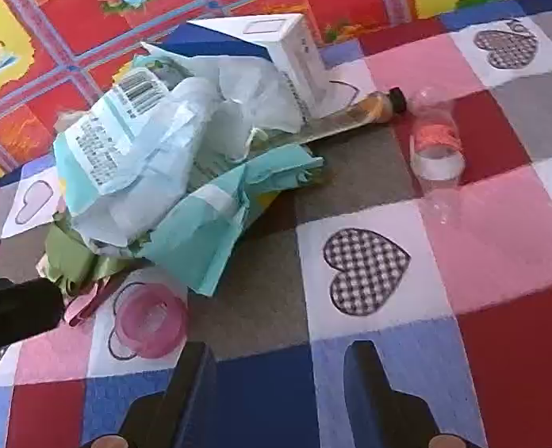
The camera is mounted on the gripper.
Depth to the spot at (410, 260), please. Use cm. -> Around 25.4 cm.
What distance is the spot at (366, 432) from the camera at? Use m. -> Around 0.089 m.
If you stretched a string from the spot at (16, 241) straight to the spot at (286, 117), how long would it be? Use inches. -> Around 11.1 in.
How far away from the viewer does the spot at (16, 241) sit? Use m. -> Around 0.414 m.
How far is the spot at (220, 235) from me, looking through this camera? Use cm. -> Around 26.3 cm.
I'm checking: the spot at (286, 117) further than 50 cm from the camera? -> No.
